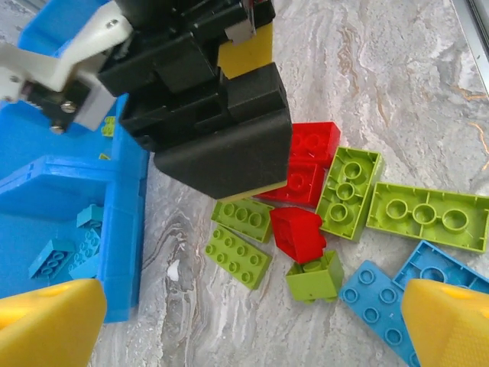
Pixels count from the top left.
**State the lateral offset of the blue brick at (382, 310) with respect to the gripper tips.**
8.1 cm right

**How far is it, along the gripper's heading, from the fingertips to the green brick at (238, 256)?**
14.2 cm

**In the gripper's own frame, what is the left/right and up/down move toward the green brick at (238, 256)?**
1.2 cm left, 10.0 cm down

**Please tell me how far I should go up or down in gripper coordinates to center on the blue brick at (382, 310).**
7.7 cm down

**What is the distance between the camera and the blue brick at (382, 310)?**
18.3 cm

